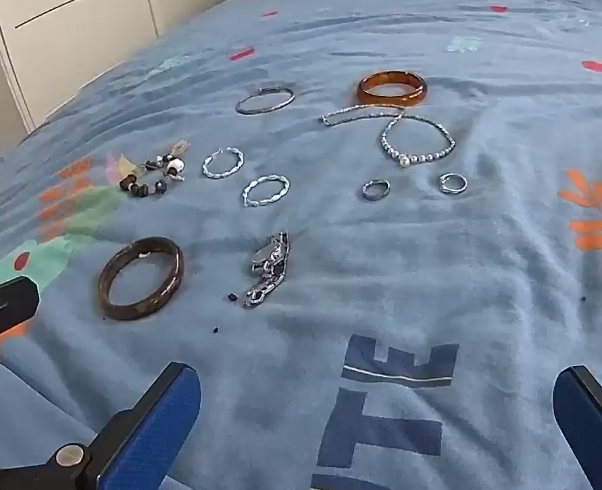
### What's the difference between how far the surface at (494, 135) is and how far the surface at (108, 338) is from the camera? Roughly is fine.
66 mm

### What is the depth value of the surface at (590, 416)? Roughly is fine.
71 mm

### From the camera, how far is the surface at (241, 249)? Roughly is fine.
295 mm

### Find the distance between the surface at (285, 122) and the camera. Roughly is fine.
416 mm

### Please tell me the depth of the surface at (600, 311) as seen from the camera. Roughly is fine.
188 mm

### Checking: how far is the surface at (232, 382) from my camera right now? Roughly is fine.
217 mm

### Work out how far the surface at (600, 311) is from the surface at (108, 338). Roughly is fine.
308 mm

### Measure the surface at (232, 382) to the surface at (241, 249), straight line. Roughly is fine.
105 mm

